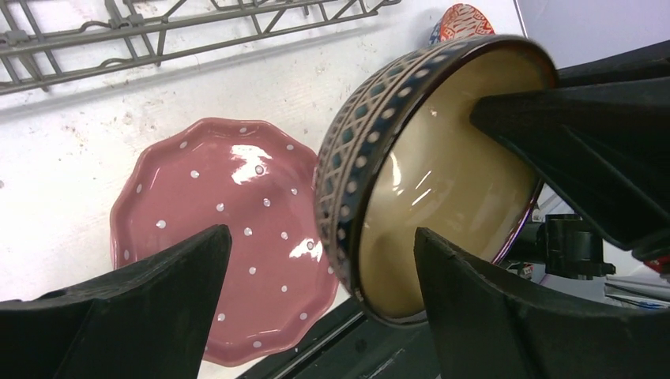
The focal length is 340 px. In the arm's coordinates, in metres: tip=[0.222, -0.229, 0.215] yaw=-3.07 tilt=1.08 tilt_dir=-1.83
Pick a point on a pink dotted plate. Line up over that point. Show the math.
Pink dotted plate: pixel (227, 174)
Where the gripper would land: (216, 228)
Gap right in the picture ≈ -0.004 m
Gap up in the picture ≈ 0.045 m
Picture right, in the arm's axes = (cos(yaw), sin(yaw)) = (cos(-3.07), sin(-3.07)) = (-0.997, -0.072)
Picture up, in the arm's axes = (-sin(yaw), cos(yaw)) = (0.072, -0.997)
Move = gap right * picture right + gap up * picture up = -0.004 * (-0.997, -0.072) + 0.045 * (0.072, -0.997) = (0.007, -0.045) m
Goal = tip + move = (0.222, -0.229) + (0.007, -0.045) = (0.229, -0.274) m
Length of the move = sqrt(0.007^2 + (-0.045)^2) = 0.046 m
Lined up before the move (within 0.02 m)? 0.046 >= 0.02, so no
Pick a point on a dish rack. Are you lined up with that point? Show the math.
Dish rack: pixel (24, 43)
Where the gripper would land: (216, 228)
Gap right in the picture ≈ -0.151 m
Gap up in the picture ≈ 0.137 m
Picture right, in the arm's axes = (cos(yaw), sin(yaw)) = (cos(-3.07), sin(-3.07)) = (-0.997, -0.072)
Picture up, in the arm's axes = (-sin(yaw), cos(yaw)) = (0.072, -0.997)
Move = gap right * picture right + gap up * picture up = -0.151 * (-0.997, -0.072) + 0.137 * (0.072, -0.997) = (0.160, -0.126) m
Goal = tip + move = (0.222, -0.229) + (0.160, -0.126) = (0.382, -0.355) m
Length of the move = sqrt(0.160^2 + (-0.126)^2) = 0.204 m
Lined up (within 0.02 m)? 0.204 >= 0.02, so no
